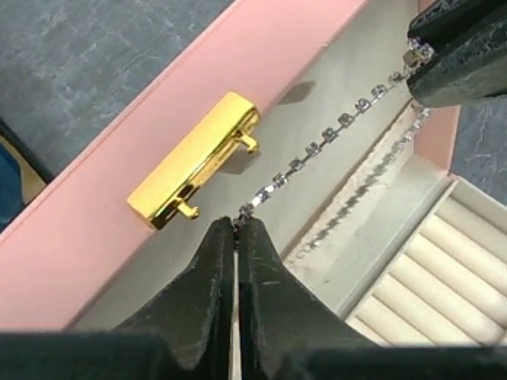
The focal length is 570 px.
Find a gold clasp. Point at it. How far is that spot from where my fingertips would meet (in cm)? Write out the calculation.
Where the fingertips would meet: pixel (238, 233), depth ≈ 14.9 cm
Gold clasp: pixel (166, 192), depth ≈ 11.1 cm
Ahead = object depth − fingertip depth = 11.1 − 14.9 = -3.8 cm
Right of the fingertips ≈ -1.3 cm
Down from the fingertips ≈ -1.3 cm
Distance = √(ahead² + right² + down²) = √((-3.8)² + (-1.3)² + (-1.3)²) = 4.2 cm
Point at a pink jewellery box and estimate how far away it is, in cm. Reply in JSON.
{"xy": [429, 262], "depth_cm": 28.1}
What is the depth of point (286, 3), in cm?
13.4
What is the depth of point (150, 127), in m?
0.122
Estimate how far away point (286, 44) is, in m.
0.129
